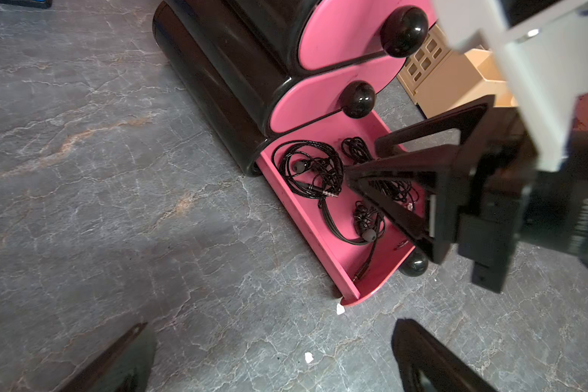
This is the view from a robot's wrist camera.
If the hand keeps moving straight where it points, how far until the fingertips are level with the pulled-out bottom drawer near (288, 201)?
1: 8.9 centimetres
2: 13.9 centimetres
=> 2
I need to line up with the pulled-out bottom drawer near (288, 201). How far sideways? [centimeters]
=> right by 1.2 centimetres
